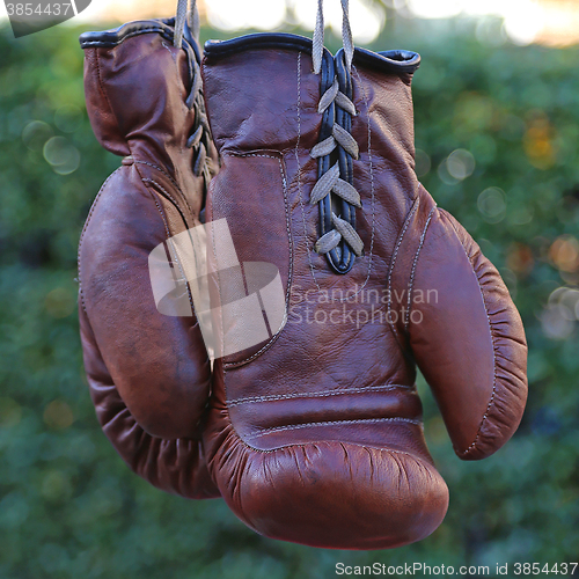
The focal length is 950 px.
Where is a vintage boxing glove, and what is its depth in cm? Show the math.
Location: (346, 300)
Edges: (319, 22), (383, 545)
Span in the image = sqrt((383 - 319)^2 + (545 - 22)^2) = 527 px
Real span: about 29.0 cm
Depth = focal length * real span / span in the image = 950 * 29.0 / 527 = 52.3 cm
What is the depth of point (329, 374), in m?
0.516
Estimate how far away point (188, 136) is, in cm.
56.9
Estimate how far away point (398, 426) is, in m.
0.523
